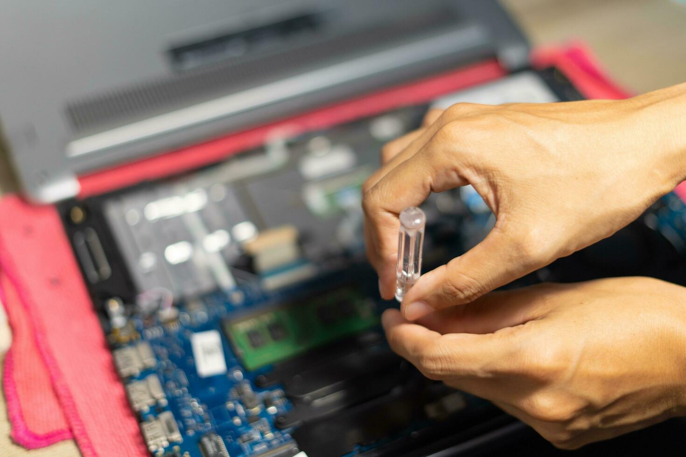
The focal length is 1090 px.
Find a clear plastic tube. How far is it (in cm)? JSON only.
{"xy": [409, 250], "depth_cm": 40.4}
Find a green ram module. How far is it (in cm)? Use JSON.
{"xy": [300, 327], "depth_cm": 48.5}
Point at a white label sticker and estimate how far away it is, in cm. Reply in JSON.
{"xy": [208, 353], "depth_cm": 47.4}
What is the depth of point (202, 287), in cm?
49.7
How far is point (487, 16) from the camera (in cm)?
62.1
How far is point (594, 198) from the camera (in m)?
0.40
